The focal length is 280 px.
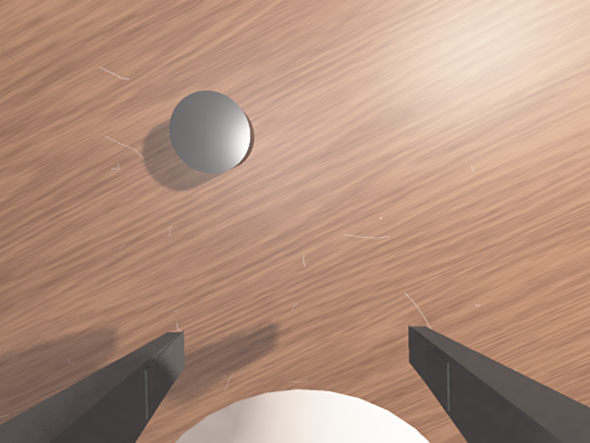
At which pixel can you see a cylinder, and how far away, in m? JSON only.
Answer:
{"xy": [210, 132], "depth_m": 0.157}

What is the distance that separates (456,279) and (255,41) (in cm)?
22.4

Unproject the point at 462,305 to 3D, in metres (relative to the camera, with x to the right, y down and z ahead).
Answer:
(0.137, 0.069, 0.231)

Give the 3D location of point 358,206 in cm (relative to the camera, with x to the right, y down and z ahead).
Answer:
(4.6, -1.1, 20.5)

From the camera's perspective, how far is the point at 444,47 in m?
0.182

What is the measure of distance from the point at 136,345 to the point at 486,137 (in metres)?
0.303

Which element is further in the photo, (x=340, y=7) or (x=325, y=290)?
(x=325, y=290)

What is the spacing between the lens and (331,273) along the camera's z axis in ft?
0.711

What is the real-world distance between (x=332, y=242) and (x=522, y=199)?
0.145 metres

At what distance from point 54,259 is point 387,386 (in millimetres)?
281

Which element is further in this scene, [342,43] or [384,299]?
[384,299]

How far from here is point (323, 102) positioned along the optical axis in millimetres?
186

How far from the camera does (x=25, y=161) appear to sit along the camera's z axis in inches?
7.26

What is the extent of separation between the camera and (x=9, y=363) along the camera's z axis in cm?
22.0

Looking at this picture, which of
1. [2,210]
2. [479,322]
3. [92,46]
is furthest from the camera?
[479,322]

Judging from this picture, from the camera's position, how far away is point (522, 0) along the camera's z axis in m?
0.178

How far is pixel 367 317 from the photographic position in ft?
0.748

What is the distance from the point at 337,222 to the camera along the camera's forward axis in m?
0.207
